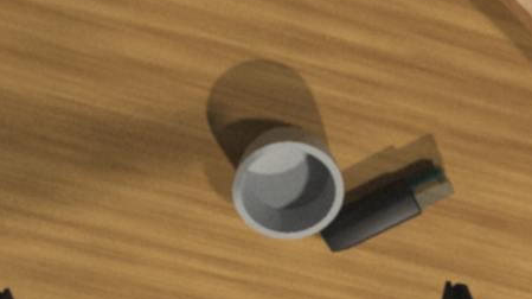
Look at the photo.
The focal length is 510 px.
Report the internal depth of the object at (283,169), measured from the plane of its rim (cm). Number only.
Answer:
1.5
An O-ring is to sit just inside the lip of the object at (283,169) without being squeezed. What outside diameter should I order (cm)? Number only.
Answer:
3.6
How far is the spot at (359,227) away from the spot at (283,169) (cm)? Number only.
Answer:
3.8
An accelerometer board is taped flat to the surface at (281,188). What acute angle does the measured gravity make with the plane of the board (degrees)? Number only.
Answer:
90
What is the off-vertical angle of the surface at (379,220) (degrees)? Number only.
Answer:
89
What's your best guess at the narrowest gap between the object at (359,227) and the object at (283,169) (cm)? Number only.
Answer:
0.6
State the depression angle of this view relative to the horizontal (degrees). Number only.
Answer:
65
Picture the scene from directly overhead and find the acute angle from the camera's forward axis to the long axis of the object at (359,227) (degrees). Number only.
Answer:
56
